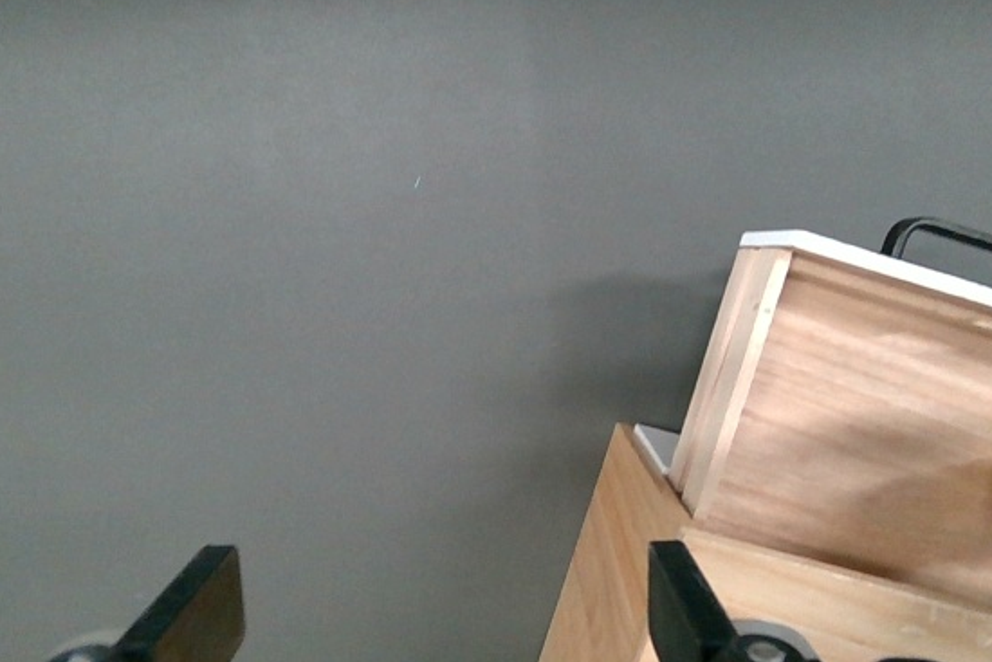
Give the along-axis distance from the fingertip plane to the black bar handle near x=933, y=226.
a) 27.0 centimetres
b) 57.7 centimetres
a
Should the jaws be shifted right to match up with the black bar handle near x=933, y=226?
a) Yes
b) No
a
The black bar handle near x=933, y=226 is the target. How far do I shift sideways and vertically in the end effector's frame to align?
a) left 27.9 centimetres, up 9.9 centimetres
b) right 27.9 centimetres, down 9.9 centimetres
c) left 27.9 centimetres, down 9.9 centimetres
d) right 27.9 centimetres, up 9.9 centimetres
d
